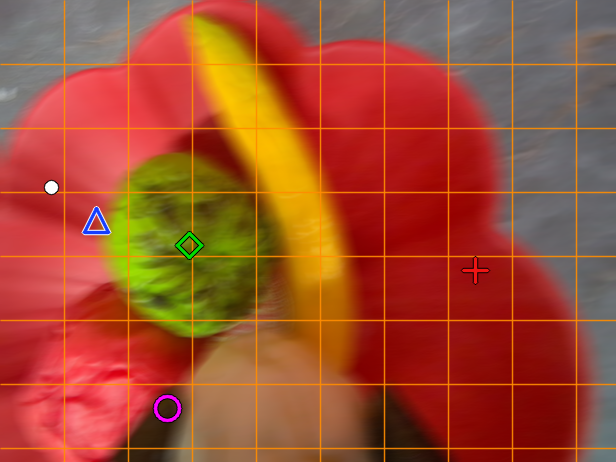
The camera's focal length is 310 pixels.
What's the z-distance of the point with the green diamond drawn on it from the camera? 3.9 inches
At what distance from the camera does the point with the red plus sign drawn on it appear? 4.5 inches
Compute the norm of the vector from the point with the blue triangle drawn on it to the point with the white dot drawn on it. 1.0 inches
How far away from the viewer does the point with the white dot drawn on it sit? 5.8 inches
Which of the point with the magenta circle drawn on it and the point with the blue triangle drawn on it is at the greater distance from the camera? the point with the blue triangle drawn on it
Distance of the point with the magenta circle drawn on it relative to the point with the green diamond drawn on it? 1.8 inches
